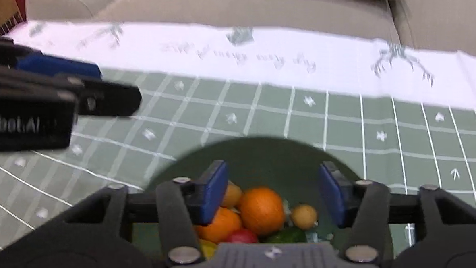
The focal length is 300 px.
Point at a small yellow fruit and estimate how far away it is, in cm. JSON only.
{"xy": [305, 216], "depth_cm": 25.1}
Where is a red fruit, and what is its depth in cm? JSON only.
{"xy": [242, 236], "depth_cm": 22.2}
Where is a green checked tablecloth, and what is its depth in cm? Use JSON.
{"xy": [439, 147], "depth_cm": 33.9}
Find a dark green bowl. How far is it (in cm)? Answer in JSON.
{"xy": [262, 151], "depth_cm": 25.7}
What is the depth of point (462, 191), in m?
0.287
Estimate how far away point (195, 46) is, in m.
0.503
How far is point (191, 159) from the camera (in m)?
0.241
